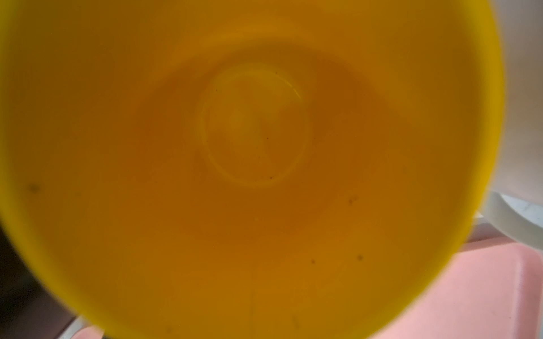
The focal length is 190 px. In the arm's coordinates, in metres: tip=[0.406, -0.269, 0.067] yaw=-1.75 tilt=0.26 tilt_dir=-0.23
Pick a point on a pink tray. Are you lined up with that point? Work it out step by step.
Pink tray: pixel (481, 301)
Spot straight below the gripper: (265, 220)
Offset right in the image ≈ 0.188 m
Offset up in the image ≈ -0.076 m
Image right, in the arm's axes = (cos(yaw), sin(yaw)) = (cos(-1.75), sin(-1.75)) = (-0.178, -0.984)
Image up, in the arm's axes = (-sin(yaw), cos(yaw)) = (0.984, -0.178)
Move = offset right · image right + offset up · image up = 0.188 · (-0.178, -0.984) + (-0.076) · (0.984, -0.178) = (-0.108, -0.171) m
Target = tip + move = (0.406, -0.269) + (-0.108, -0.171) = (0.298, -0.440) m
Distance to move = √((-0.108)² + (-0.171)²) = 0.202 m
Lined up (within 0.02 m)? 0.202 ≥ 0.02, so no
